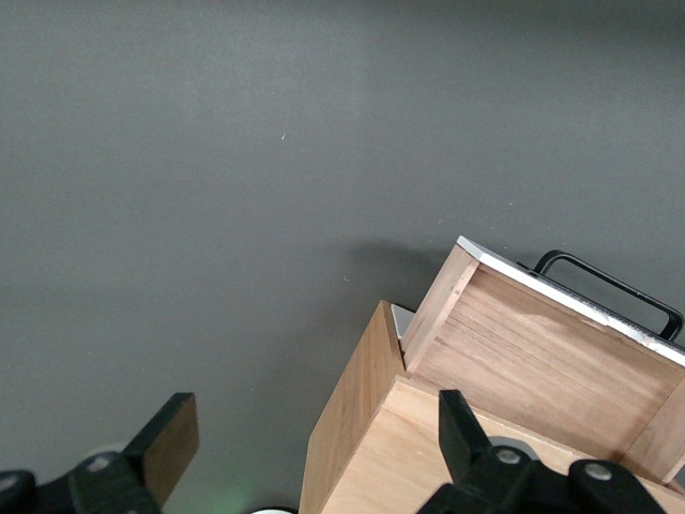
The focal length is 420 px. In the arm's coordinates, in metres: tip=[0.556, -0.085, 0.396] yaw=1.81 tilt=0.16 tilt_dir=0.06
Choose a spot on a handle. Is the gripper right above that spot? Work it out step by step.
Handle: at (655, 304)
Going straight down, the gripper lands at: (346, 233)
Error right in the image ~ 0.316 m
Error up in the image ~ -0.049 m
Image right, in the arm's axes = (cos(yaw), sin(yaw)) = (cos(1.81), sin(1.81)) = (-0.237, 0.972)
Image up, in the arm's axes = (-sin(yaw), cos(yaw)) = (-0.972, -0.237)
Move = error right * image right + error up * image up = 0.316 * (-0.237, 0.972) + (-0.049) * (-0.972, -0.237) = (-0.027, 0.319) m
Goal = tip + move = (0.556, -0.085) + (-0.027, 0.319) = (0.529, 0.234) m
Length of the move = sqrt((-0.027)**2 + 0.319**2) = 0.320 m
Lined up (within 0.02 m)? 0.320 >= 0.02, so no
